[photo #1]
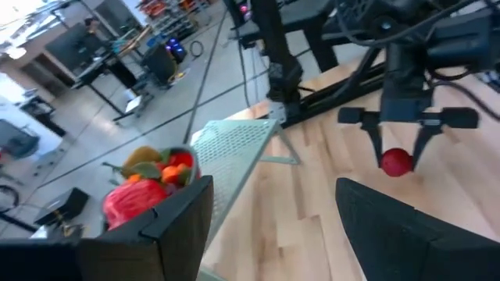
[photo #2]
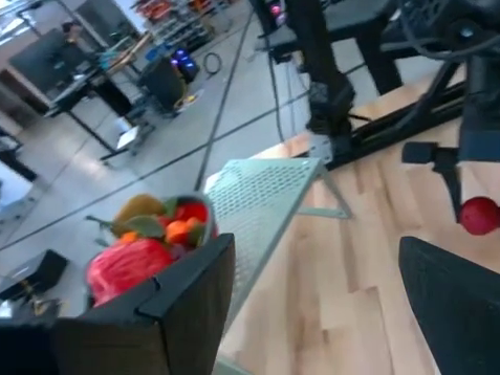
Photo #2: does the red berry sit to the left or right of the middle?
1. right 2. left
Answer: 1. right
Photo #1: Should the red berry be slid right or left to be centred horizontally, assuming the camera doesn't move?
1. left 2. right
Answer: 1. left
